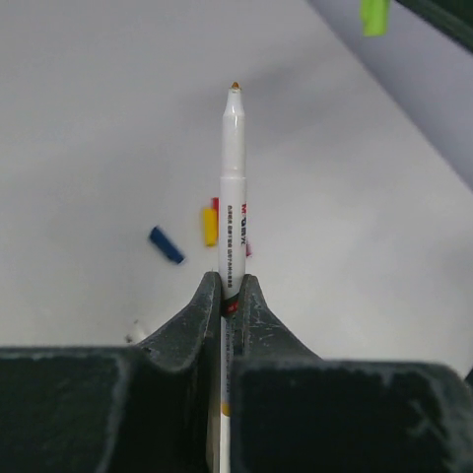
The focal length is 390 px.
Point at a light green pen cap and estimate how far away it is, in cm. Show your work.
Location: (371, 17)
Endpoints: (361, 18), (386, 18)
Apparent size = 386 - 361 = 25 px
Real size ≈ 1.1 cm
Distance = focal length · real size / apparent size = 390 · 1.1 / 25 = 17.2 cm
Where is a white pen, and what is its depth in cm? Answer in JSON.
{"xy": [231, 246], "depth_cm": 13.5}
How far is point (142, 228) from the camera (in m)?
0.376
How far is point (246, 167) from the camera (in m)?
0.454
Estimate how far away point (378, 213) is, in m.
0.498
